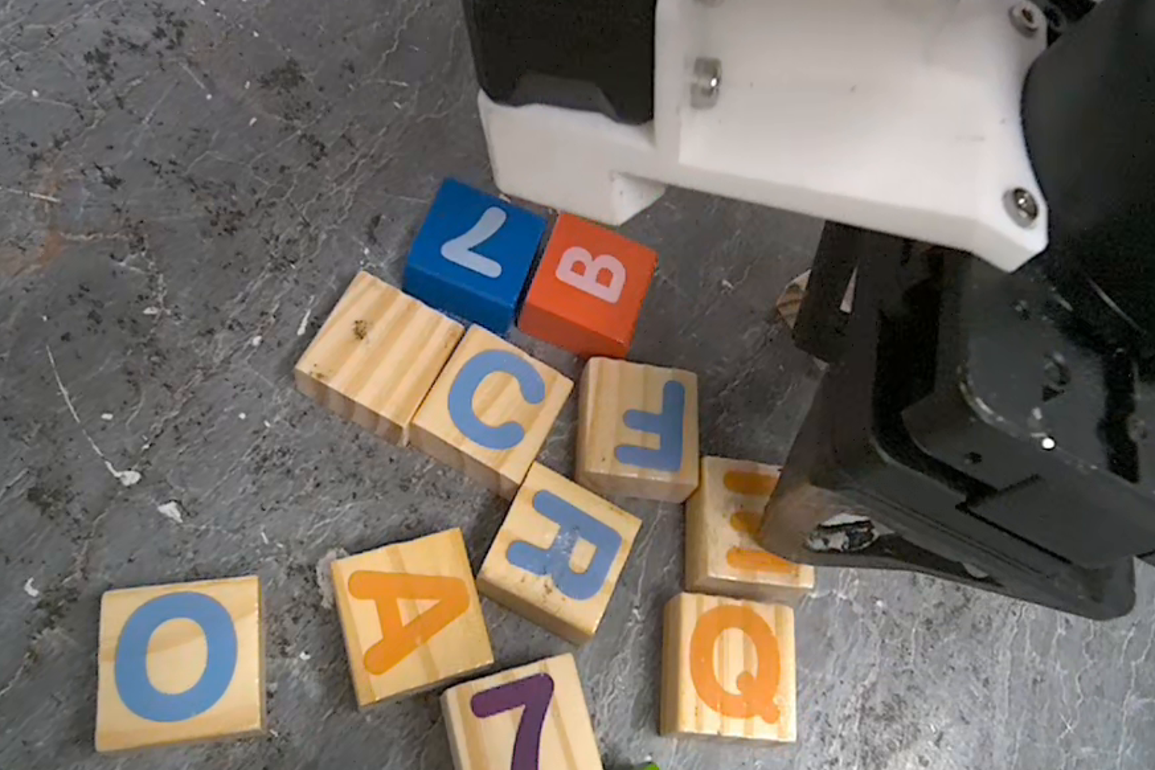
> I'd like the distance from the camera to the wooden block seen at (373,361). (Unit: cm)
The camera is 21.2 cm from the wooden block seen at (373,361).
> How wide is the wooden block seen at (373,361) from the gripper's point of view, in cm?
2.9 cm, roughly.
